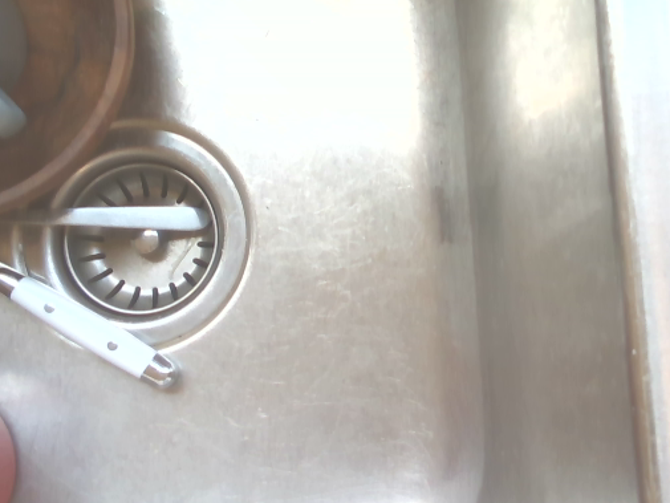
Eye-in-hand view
Operator: What's the distance to the spot at pixel [449, 155] from the camera position?
A: 40.5 cm B: 57.8 cm C: 118.2 cm D: 82.7 cm
Robot: A
Operator: What's the distance to the spot at pixel [129, 159] from the camera position?
A: 40.9 cm B: 19.4 cm C: 86.3 cm D: 9.2 cm
Robot: A
Operator: What's the distance to the spot at pixel [250, 301] from the camera position?
A: 24.8 cm B: 65.8 cm C: 107.3 cm D: 40.4 cm
Robot: D
Operator: What's the distance to the spot at pixel [637, 116] from the camera position?
A: 44.1 cm B: 21.4 cm C: 5.0 cm D: 10.4 cm
Robot: B
Operator: What's the distance to the spot at pixel [303, 430] from the camera position?
A: 22.1 cm B: 12.2 cm C: 6.7 cm D: 40.0 cm
Robot: D
